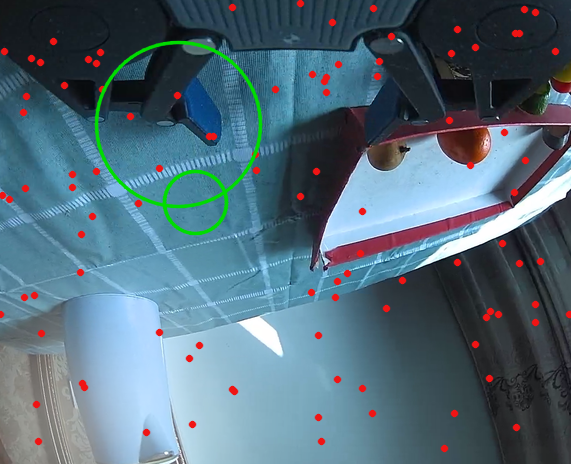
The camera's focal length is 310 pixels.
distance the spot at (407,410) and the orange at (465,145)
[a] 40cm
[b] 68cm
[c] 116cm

[c] 116cm

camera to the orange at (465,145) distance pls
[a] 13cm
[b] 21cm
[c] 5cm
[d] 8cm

[b] 21cm

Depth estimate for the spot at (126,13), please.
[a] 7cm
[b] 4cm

[b] 4cm

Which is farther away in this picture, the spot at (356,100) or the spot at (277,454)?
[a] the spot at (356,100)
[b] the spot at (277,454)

[b] the spot at (277,454)

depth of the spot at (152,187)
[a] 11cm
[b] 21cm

[b] 21cm

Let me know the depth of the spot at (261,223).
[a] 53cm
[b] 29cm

[b] 29cm

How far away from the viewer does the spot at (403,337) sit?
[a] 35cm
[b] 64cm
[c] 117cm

[c] 117cm

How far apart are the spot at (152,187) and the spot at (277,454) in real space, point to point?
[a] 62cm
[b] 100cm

[b] 100cm

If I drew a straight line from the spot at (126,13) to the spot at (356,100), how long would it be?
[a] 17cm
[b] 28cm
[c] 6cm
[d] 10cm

[a] 17cm

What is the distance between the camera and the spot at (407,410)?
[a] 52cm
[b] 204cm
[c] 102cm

[c] 102cm

